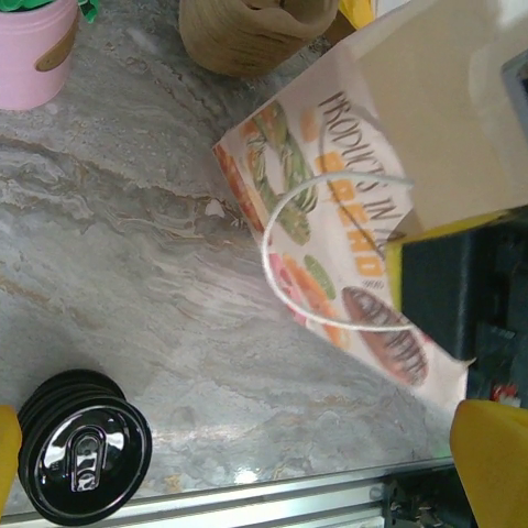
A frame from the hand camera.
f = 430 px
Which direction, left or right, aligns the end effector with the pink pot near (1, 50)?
To center on the pink pot near (1, 50), the arm must translate left.
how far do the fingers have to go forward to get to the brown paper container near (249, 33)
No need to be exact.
Along the tool axis, the brown paper container near (249, 33) sits beyond the tool tip by 32 centimetres.
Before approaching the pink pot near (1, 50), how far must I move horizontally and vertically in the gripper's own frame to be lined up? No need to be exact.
In the end effector's frame, pointing the fingers straight at the pink pot near (1, 50) calls for a shift of 15 centimetres left and 8 centimetres up.
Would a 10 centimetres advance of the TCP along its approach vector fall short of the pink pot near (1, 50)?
yes
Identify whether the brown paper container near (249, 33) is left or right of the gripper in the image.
Measured against the claw, the brown paper container near (249, 33) lies right.
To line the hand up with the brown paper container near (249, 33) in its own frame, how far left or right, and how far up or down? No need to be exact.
Aligning the claw with the brown paper container near (249, 33) in the end effector's frame takes 1 centimetre right and 9 centimetres up.
